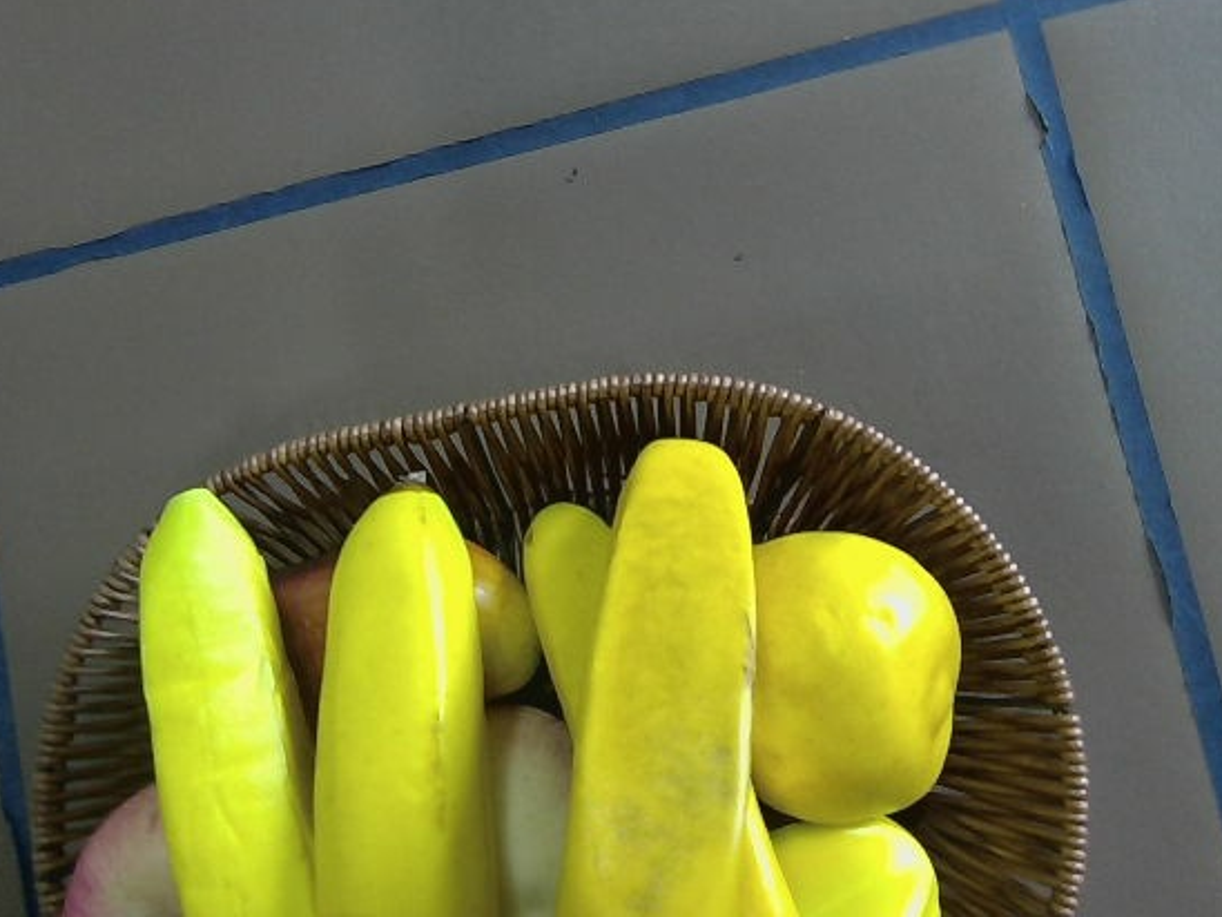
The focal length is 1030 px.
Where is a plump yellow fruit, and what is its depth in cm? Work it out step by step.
Location: (861, 648)
Endpoints: (855, 820), (859, 537)
Apparent span = √((859 − 855)² + (820 − 537)²) = 283 px
True span ≈ 7.3 cm
Depth = focal length × true span / apparent span = 1030 × 7.3 / 283 = 26.6 cm
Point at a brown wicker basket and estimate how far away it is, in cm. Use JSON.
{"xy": [1000, 826], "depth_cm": 29.9}
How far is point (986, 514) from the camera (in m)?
0.33
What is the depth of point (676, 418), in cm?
31.8
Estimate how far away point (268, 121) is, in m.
0.38
